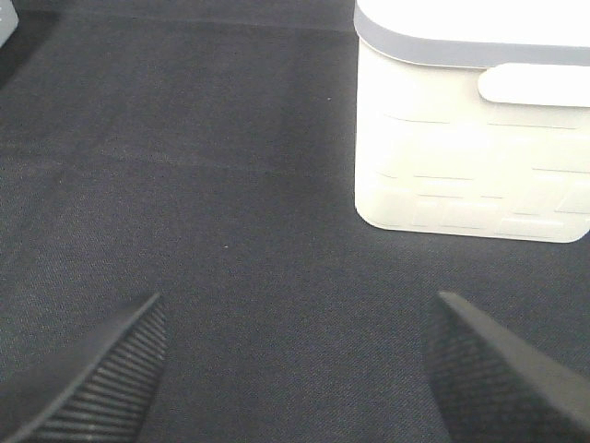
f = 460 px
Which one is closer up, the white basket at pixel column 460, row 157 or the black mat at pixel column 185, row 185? the white basket
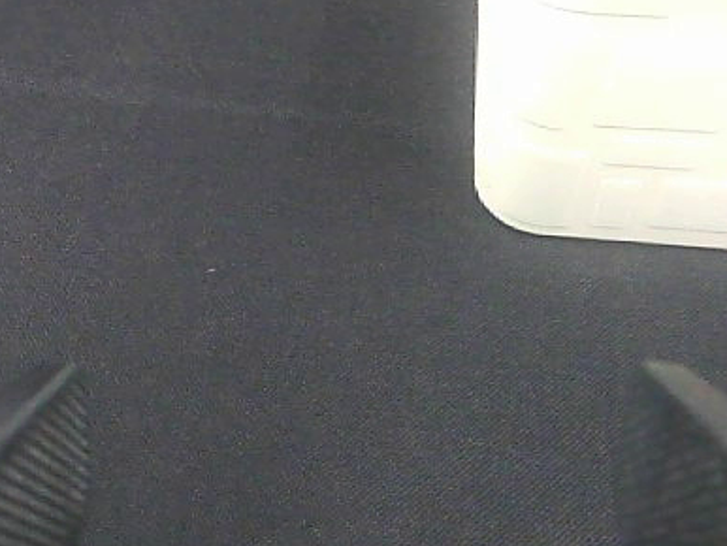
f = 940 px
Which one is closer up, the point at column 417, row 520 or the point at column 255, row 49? the point at column 417, row 520
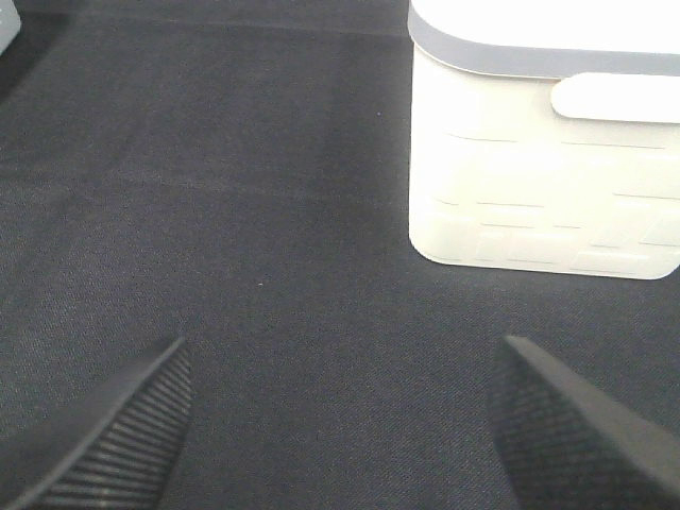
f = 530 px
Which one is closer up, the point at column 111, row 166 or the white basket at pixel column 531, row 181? the white basket at pixel column 531, row 181
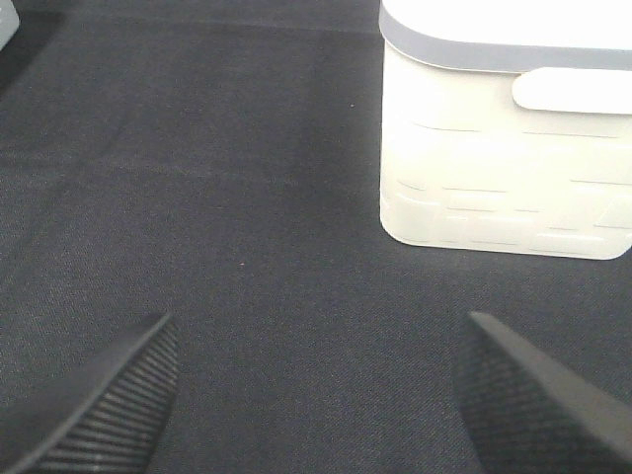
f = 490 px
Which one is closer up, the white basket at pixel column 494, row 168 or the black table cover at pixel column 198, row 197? the white basket
